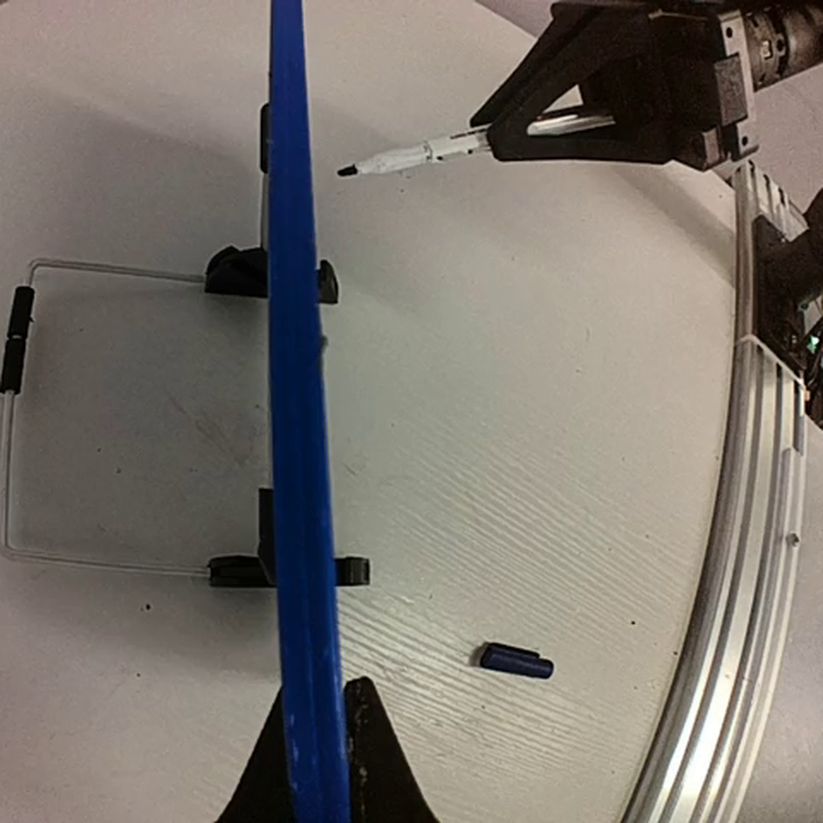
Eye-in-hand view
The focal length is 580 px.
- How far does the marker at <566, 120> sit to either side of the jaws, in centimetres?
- right 9.3 centimeters
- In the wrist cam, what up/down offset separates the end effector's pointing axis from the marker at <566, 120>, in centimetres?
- up 10.1 centimeters
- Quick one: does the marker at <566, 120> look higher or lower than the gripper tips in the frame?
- higher
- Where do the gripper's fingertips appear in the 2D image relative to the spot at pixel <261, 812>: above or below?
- above
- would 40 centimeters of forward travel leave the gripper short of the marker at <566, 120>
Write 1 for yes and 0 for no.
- 0
